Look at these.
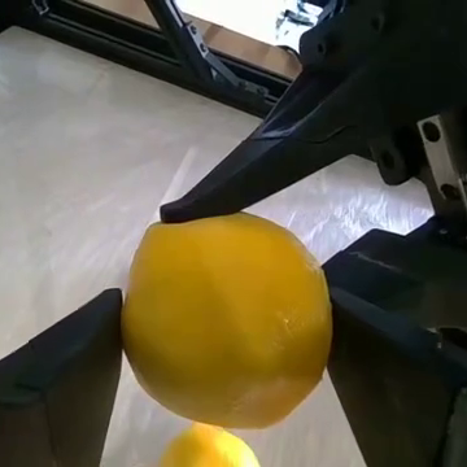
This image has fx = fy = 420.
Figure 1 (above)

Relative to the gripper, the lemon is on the left.
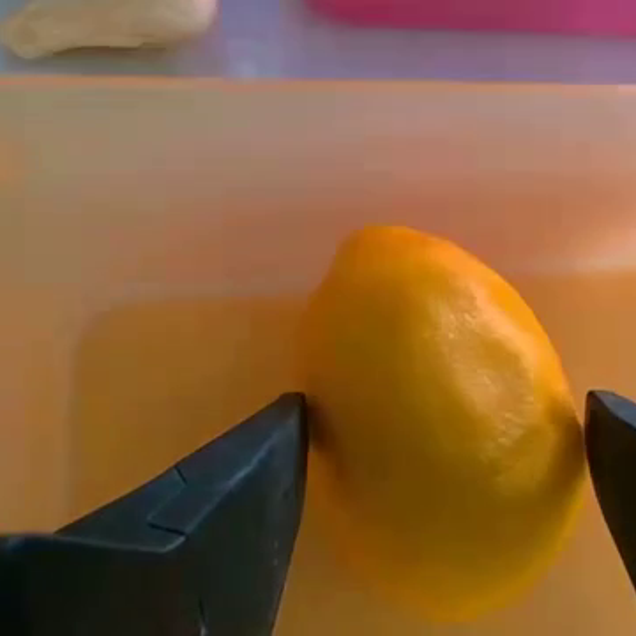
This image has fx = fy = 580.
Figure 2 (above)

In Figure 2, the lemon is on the right.
